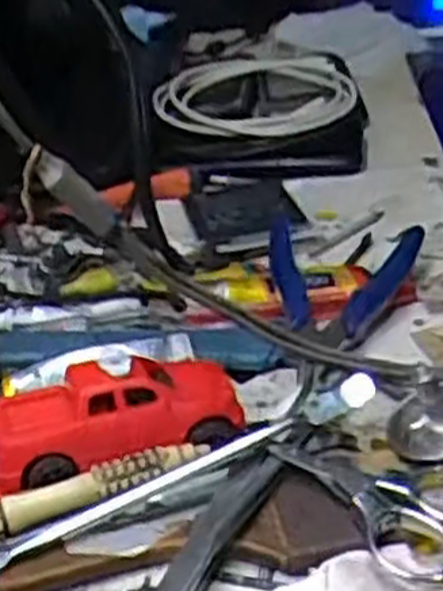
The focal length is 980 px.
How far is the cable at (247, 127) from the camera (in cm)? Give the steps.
Edge pixels: (151, 102), (358, 93)
Real span ≈ 15.2 cm
Span in pixels = √((358 − 151)² + (102 − 93)²) = 207 px
Distance = focal length × real span / span in pixels = 980 × 15.2 / 207 = 72.0 cm
